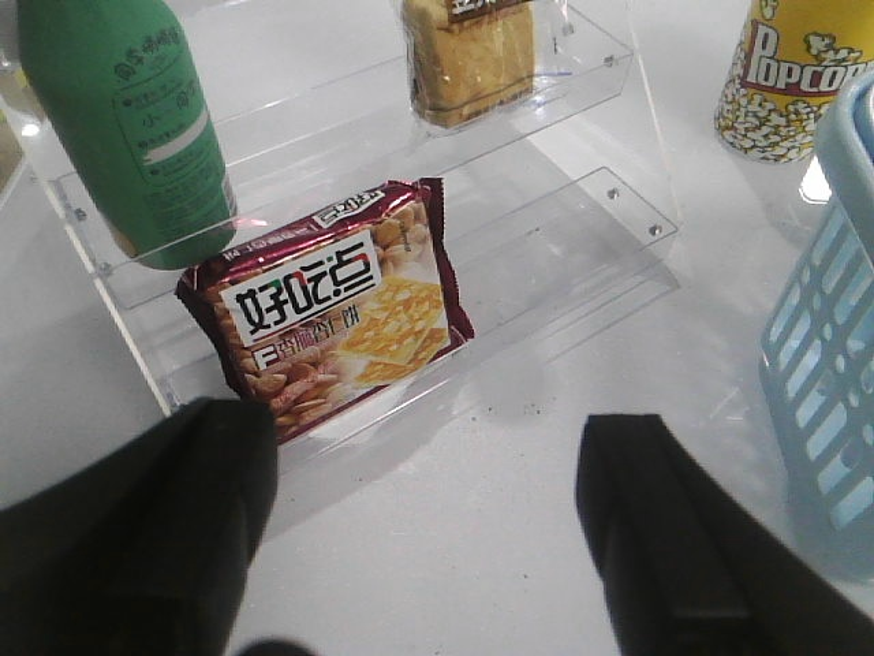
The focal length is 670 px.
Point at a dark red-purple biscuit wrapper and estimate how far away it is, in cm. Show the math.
Position in the image: (329, 308)
Opposite edges: (221, 363), (444, 251)
Apparent size = √((444 - 221)² + (363 - 251)²) = 250 px
Real size ≈ 13.4 cm
Distance = focal length × real size / apparent size = 670 × 13.4 / 250 = 35.9 cm
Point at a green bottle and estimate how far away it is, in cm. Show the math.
Position in the image: (107, 64)
Opposite edges: (64, 146), (203, 99)
Apparent size = √((203 - 64)² + (146 - 99)²) = 147 px
Real size ≈ 6.2 cm
Distance = focal length × real size / apparent size = 670 × 6.2 / 147 = 28.3 cm
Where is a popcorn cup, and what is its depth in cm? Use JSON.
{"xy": [802, 48], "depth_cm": 47.6}
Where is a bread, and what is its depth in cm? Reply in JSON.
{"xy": [471, 64], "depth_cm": 39.1}
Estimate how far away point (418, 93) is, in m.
0.398
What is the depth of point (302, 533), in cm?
37.4
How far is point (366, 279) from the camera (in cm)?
35.6
